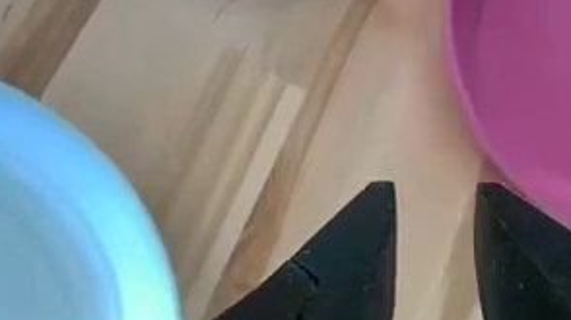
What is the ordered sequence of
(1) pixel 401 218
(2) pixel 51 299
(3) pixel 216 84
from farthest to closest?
1. (1) pixel 401 218
2. (3) pixel 216 84
3. (2) pixel 51 299

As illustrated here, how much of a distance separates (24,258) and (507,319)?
19.2 cm

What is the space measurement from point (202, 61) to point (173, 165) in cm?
4.3

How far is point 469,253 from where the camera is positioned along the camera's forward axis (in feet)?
0.959

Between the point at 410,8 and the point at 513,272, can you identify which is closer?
the point at 513,272

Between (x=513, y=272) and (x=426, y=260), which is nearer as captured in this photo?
(x=513, y=272)

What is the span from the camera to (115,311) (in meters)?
0.233

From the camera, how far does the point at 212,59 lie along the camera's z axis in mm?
258

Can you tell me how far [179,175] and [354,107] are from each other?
0.261ft

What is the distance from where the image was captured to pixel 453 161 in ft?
0.957

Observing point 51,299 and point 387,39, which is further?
point 387,39

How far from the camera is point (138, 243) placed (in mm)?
226

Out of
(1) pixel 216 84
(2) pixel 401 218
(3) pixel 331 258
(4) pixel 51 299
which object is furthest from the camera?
(2) pixel 401 218

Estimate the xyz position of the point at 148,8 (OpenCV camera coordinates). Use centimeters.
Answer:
(-5.2, -5.9, 25.1)

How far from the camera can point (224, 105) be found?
0.259 meters

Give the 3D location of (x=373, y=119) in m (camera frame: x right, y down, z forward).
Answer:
(0.040, -0.018, 0.280)

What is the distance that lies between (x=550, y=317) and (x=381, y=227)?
0.98 inches

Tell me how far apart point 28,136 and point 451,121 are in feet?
0.582

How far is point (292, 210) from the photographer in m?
0.266

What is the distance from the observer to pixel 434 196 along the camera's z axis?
0.943 ft

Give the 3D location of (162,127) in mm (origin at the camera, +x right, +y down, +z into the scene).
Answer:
(-46, -13, 251)

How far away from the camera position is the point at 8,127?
219 mm

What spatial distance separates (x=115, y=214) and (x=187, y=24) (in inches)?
3.14
